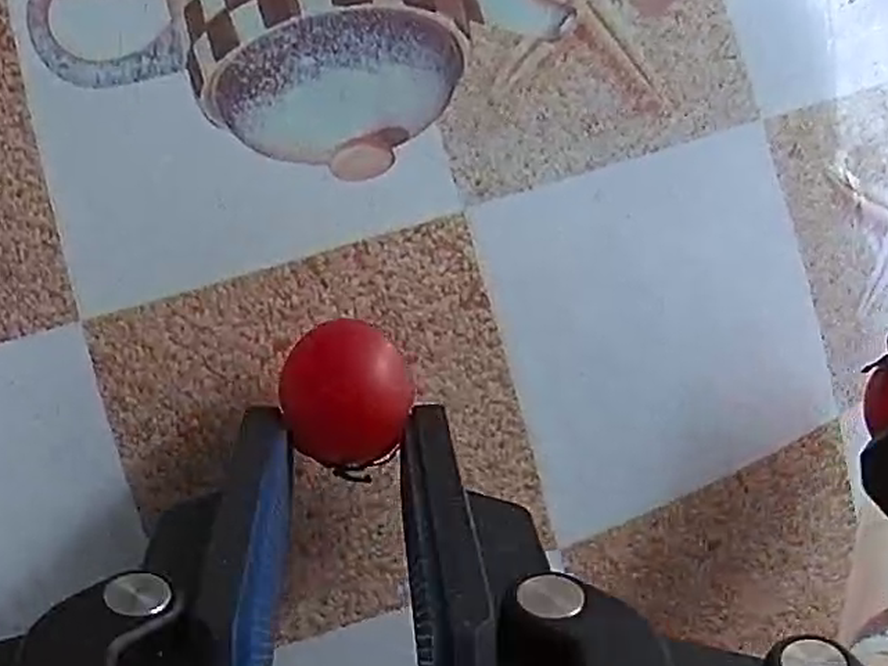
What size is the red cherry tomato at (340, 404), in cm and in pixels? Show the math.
Actual size ≈ 2.1 cm
Opposite edges: (321, 465), (368, 323)
Size in the image = √((368 - 321)² + (465 - 323)²) = 150 px
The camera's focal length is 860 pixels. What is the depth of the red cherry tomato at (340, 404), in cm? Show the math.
Depth = focal length · actual size / size in the image = 860 · 2.1 / 150 = 12.0 cm
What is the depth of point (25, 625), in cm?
12.3
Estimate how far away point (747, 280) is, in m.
0.150
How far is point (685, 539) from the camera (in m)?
0.141
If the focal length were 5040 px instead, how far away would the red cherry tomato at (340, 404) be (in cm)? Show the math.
Depth = focal length · actual size / size in the image = 5040 · 2.1 / 150 = 70.6 cm
